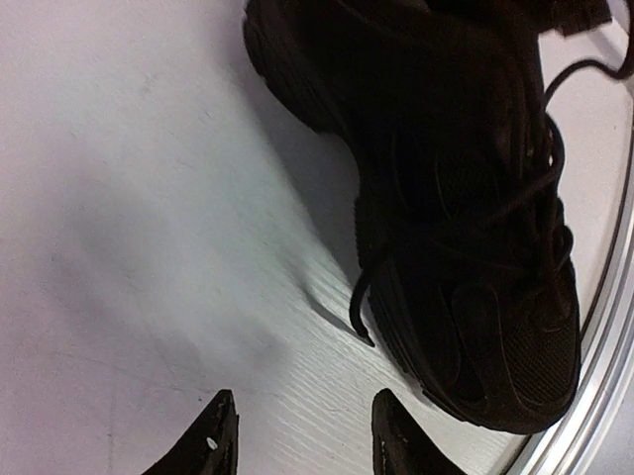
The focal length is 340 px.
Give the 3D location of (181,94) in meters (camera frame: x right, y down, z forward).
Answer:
(-0.067, -0.072, 0.160)

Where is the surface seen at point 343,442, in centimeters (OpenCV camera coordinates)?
(1.8, 10.8, 14.8)

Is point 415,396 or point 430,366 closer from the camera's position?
point 430,366

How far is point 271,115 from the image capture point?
0.548 ft

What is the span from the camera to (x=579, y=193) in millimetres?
207

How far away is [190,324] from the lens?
0.144 metres

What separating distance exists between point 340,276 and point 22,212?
6.77 inches

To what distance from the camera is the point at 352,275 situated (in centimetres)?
16.2

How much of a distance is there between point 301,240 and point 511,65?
0.380 feet

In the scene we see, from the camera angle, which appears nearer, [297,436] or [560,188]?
[297,436]

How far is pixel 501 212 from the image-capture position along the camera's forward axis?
9.4 cm

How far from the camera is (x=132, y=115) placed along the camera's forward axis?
15.3cm

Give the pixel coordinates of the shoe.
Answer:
(456,198)

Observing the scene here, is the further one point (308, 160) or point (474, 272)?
point (308, 160)

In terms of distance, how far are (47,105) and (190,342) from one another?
157 millimetres

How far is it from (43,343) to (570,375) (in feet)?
0.825

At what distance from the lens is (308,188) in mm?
165

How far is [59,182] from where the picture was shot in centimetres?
14.1
